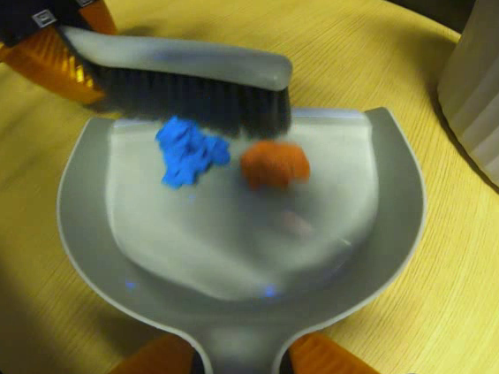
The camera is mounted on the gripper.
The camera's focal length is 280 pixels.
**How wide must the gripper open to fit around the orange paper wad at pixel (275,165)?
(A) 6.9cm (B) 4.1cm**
B

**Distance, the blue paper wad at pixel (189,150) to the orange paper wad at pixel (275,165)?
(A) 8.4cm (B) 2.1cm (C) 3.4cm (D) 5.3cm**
D

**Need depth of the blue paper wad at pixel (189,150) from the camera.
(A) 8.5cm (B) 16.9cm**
B

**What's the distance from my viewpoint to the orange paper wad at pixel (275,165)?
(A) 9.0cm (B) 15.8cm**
B

